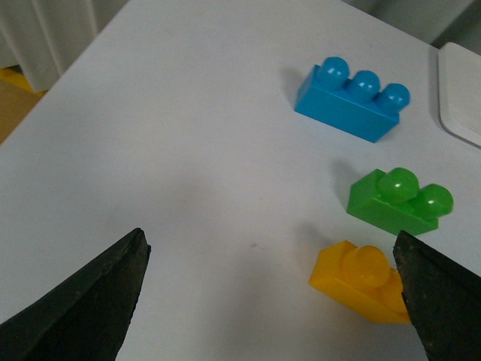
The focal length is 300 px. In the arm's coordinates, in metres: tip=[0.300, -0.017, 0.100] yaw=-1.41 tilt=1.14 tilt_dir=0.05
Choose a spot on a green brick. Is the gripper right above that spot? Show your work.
Green brick: pixel (398, 199)
Where the gripper would land: (206, 313)
Offset right in the image ≈ 0.136 m
Offset up in the image ≈ 0.081 m
Image right, in the arm's axes = (cos(yaw), sin(yaw)) = (cos(-1.41), sin(-1.41)) = (0.160, -0.987)
Image up, in the arm's axes = (-sin(yaw), cos(yaw)) = (0.987, 0.160)
Move = offset right × image right + offset up × image up = 0.136 × (0.160, -0.987) + 0.081 × (0.987, 0.160) = (0.102, -0.121) m
New position = tip + move = (0.300, -0.017) + (0.102, -0.121) = (0.402, -0.138) m
Length of the move = √(0.102² + (-0.121)²) = 0.158 m
Lined up (within 0.02 m)? 0.158 ≥ 0.02, so no
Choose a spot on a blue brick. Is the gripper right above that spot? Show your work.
Blue brick: pixel (352, 102)
Where the gripper would land: (206, 313)
Offset right in the image ≈ 0.113 m
Offset up in the image ≈ 0.177 m
Image right, in the arm's axes = (cos(yaw), sin(yaw)) = (cos(-1.41), sin(-1.41)) = (0.160, -0.987)
Image up, in the arm's axes = (-sin(yaw), cos(yaw)) = (0.987, 0.160)
Move = offset right × image right + offset up × image up = 0.113 × (0.160, -0.987) + 0.177 × (0.987, 0.160) = (0.193, -0.083) m
New position = tip + move = (0.300, -0.017) + (0.193, -0.083) = (0.493, -0.100) m
Length of the move = √(0.193² + (-0.083)²) = 0.210 m
Lined up (within 0.02 m)? 0.210 ≥ 0.02, so no
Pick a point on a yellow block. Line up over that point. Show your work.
Yellow block: pixel (358, 280)
Where the gripper would land: (206, 313)
Offset right in the image ≈ 0.088 m
Offset up in the image ≈ 0.015 m
Image right, in the arm's axes = (cos(yaw), sin(yaw)) = (cos(-1.41), sin(-1.41)) = (0.160, -0.987)
Image up, in the arm's axes = (-sin(yaw), cos(yaw)) = (0.987, 0.160)
Move = offset right × image right + offset up × image up = 0.088 × (0.160, -0.987) + 0.015 × (0.987, 0.160) = (0.029, -0.084) m
New position = tip + move = (0.300, -0.017) + (0.029, -0.084) = (0.329, -0.101) m
Length of the move = √(0.029² + (-0.084)²) = 0.089 m
Lined up already (within 0.02 m)? 0.089 ≥ 0.02, so no
